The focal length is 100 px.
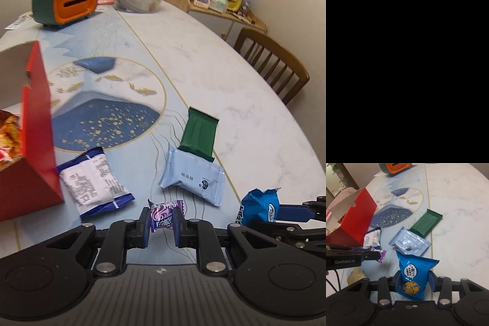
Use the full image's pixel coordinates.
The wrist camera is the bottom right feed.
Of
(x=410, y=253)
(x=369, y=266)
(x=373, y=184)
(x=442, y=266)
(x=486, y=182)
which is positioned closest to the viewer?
(x=442, y=266)

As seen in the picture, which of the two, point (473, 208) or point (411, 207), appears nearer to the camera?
point (473, 208)

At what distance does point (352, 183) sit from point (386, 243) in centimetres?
292.6

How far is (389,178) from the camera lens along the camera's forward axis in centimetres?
58.1

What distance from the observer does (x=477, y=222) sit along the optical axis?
0.214 m

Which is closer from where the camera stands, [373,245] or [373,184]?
[373,245]

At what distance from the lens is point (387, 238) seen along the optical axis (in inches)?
11.29

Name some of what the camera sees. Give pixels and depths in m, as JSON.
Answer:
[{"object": "orange-and-green tissue box", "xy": [395, 163], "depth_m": 0.509}, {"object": "table", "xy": [472, 217], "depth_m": 0.227}, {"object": "blue cookie packet", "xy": [414, 276], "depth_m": 0.126}]

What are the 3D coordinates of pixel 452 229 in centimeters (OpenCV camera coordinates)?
(11.0, -3.8, 23.0)

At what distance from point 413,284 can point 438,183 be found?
402 mm

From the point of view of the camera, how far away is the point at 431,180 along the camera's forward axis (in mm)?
389

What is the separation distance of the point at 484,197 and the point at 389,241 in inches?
13.62

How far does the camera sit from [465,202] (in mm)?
261

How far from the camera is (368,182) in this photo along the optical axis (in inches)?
42.91

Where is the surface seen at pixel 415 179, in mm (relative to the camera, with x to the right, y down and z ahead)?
(33, -325, 437)

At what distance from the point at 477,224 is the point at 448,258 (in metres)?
0.125

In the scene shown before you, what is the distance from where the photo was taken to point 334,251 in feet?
0.424

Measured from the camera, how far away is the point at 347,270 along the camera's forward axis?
0.930ft
